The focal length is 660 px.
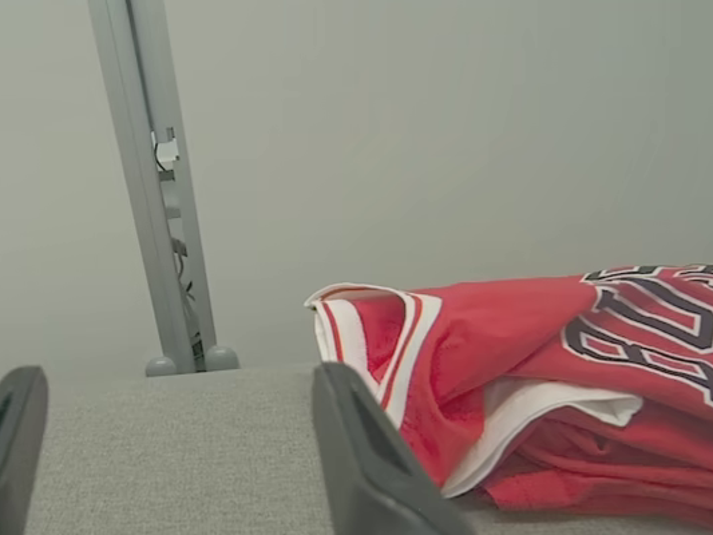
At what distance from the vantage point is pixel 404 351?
33.3cm

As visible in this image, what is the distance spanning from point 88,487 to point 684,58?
67.5 cm

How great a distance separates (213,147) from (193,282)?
0.523ft

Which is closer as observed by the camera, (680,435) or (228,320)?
(680,435)

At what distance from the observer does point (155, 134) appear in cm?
67.5

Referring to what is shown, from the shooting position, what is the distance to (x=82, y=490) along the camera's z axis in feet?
1.09

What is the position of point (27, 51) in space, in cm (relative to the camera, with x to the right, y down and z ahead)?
(-32.5, -22.1, 60.9)

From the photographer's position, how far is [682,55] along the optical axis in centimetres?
72.7

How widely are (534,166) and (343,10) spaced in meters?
0.26

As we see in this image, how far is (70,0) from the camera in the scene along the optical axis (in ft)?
1.97

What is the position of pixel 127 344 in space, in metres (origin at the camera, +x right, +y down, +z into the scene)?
(-0.266, 0.093, 0.748)

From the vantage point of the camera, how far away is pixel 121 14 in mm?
617

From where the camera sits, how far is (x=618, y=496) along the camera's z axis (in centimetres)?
32.5

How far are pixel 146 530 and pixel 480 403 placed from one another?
0.552ft

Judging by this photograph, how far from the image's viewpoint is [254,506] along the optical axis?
323 mm

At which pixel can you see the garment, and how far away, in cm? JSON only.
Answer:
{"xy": [599, 393], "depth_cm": 30.9}

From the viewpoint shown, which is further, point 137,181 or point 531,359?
point 137,181
